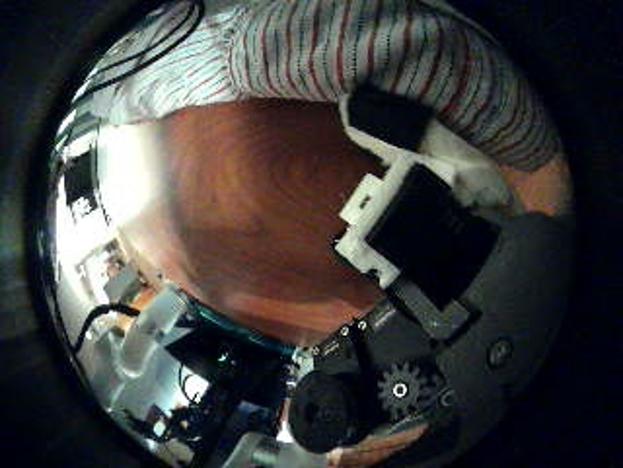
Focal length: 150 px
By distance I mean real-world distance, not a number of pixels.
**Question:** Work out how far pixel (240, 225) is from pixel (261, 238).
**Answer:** 0.017 metres

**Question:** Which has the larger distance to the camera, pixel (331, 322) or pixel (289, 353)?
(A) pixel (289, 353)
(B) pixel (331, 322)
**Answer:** A

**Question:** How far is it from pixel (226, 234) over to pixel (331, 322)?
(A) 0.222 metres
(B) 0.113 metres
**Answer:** B

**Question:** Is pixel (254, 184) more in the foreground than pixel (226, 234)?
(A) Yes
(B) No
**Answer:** A

